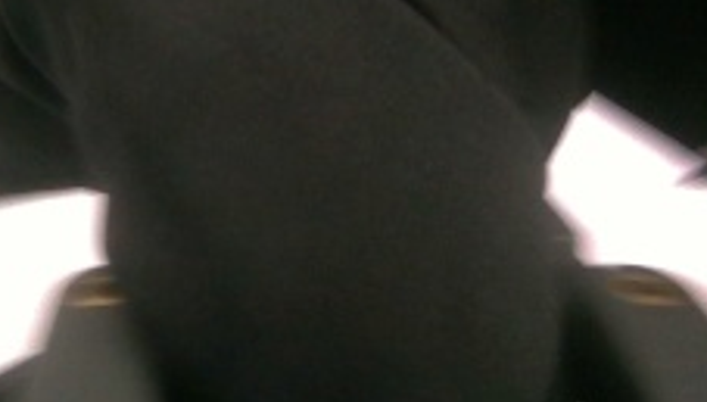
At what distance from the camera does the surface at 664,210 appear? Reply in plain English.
Approximately 478 mm.
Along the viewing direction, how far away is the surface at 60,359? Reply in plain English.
It's about 65 mm away.
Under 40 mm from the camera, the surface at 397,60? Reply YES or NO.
NO
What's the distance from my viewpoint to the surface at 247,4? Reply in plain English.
Depth: 66 mm.
